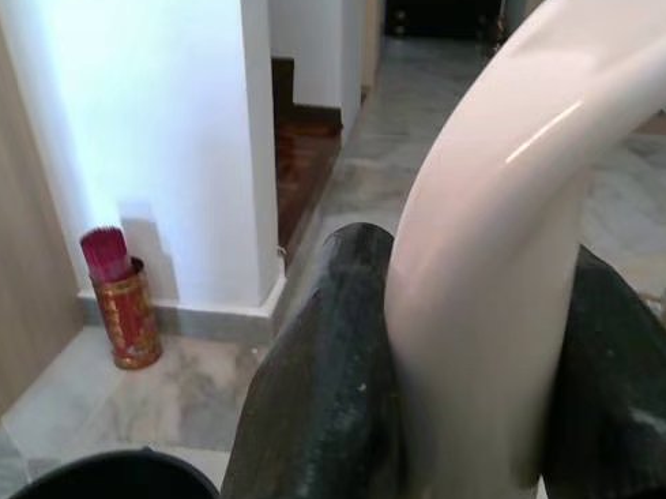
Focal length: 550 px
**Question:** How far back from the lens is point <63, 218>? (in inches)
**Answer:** 46.7 inches.

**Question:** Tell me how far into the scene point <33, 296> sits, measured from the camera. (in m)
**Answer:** Around 1.131 metres.

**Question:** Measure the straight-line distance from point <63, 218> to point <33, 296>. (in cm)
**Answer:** roughly 17.1 centimetres

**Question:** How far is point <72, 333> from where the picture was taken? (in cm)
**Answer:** 126.5 centimetres.

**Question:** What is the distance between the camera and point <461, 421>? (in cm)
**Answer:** Its depth is about 6.3 centimetres.

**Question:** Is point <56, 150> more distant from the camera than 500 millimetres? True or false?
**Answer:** True

